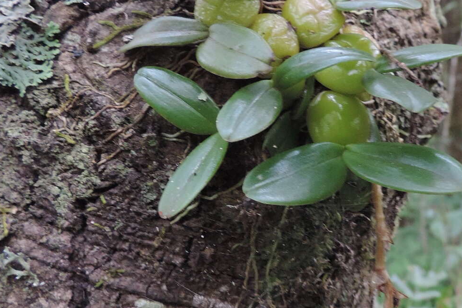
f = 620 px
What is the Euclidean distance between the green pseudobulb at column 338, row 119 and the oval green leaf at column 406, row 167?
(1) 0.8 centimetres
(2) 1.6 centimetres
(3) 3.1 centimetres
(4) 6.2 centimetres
(3) 3.1 centimetres
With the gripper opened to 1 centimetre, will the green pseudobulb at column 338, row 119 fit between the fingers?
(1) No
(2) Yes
(1) No
